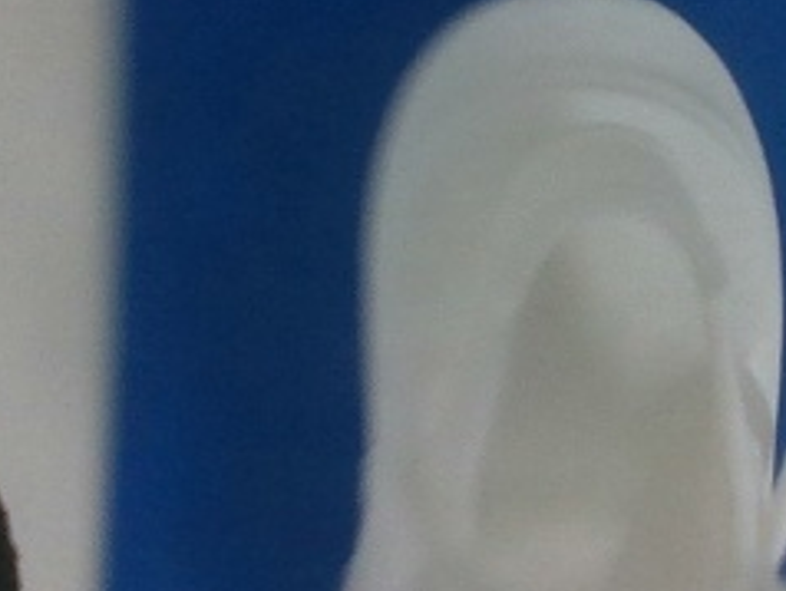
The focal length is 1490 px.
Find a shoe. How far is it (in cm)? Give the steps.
Position in the image: (619, 414)
Endpoints: (368, 392), (777, 392)
Apparent span = 777 - 368 = 409 px
Physical span ~ 5.2 cm
Distance from the camera = focal length * physical span / apparent span = 1490 * 5.2 / 409 = 18.9 cm
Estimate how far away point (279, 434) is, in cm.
19.0
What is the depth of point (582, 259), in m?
0.179
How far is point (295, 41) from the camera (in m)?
0.180
